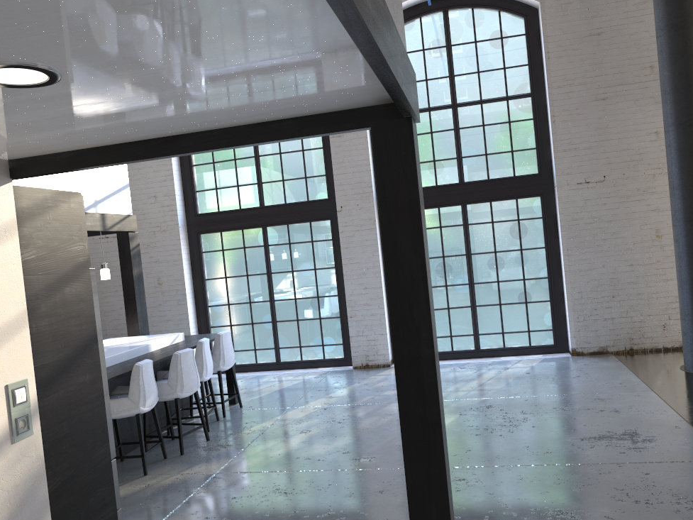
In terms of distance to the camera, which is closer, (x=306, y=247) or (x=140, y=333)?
(x=140, y=333)

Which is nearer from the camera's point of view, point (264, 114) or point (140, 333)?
point (264, 114)

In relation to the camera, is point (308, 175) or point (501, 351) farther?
point (308, 175)

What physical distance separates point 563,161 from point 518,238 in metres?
1.21

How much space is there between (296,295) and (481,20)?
187 inches

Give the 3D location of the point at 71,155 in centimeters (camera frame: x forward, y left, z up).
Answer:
(279, 122, 46)

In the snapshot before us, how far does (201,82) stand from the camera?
1.95 metres

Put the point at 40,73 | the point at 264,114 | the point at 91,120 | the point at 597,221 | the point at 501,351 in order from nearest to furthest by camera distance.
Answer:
1. the point at 40,73
2. the point at 91,120
3. the point at 264,114
4. the point at 597,221
5. the point at 501,351

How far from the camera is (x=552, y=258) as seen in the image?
8694 millimetres

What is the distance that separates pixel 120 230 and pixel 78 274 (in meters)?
4.01

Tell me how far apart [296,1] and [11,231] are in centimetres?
205

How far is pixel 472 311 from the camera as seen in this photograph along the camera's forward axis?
8.98 meters

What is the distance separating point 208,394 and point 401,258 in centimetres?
568

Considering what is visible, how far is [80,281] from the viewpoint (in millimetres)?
3402

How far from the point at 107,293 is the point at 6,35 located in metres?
9.02

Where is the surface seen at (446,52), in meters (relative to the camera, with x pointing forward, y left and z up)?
(8.94, -1.42, 2.94)

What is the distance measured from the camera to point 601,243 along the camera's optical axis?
27.3 ft

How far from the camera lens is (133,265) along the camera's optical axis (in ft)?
24.5

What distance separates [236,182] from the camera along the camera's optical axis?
9.70 meters

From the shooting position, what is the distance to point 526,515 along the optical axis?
12.5 ft

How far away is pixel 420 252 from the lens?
2.35 meters

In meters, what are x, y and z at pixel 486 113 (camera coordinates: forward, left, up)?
(8.87, -1.98, 2.05)

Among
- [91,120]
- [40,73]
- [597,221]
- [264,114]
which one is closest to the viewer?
[40,73]
